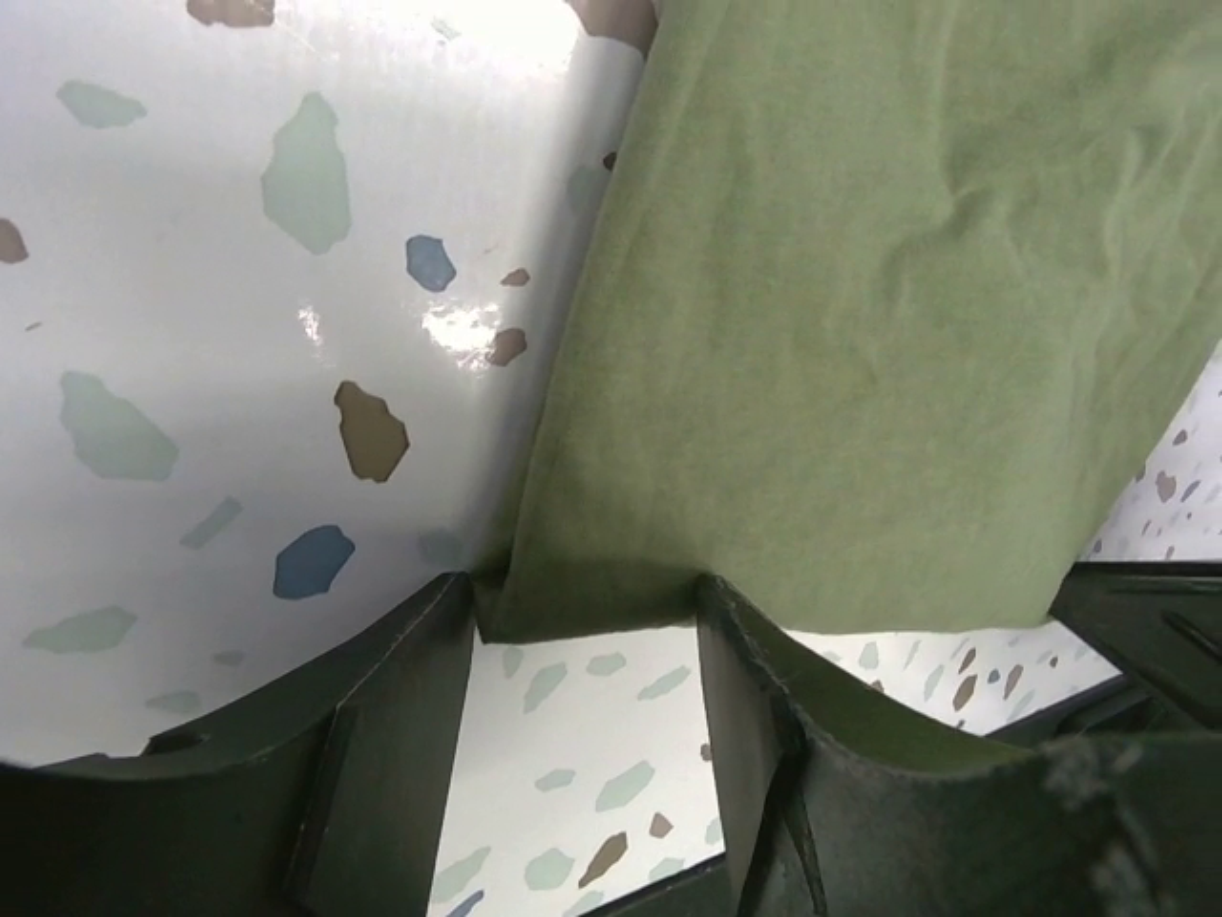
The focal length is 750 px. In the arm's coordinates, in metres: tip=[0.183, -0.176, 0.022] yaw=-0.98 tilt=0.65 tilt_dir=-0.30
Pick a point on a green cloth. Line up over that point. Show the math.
Green cloth: at (898, 306)
Spot straight below the gripper: (582, 587)
Offset right in the image: about 0.078 m
Offset up in the image: about 0.048 m
Image right, in the arm's axes = (cos(yaw), sin(yaw)) = (cos(-0.98), sin(-0.98)) = (0.557, -0.830)
Image up, in the arm's axes = (-sin(yaw), cos(yaw)) = (0.830, 0.557)
Move = offset right * image right + offset up * image up = 0.078 * (0.557, -0.830) + 0.048 * (0.830, 0.557) = (0.083, -0.038) m
Goal = tip + move = (0.183, -0.176) + (0.083, -0.038) = (0.266, -0.214) m
Length of the move = sqrt(0.083^2 + (-0.038)^2) = 0.091 m
Lined up before the move (within 0.02 m)? 0.091 >= 0.02, so no
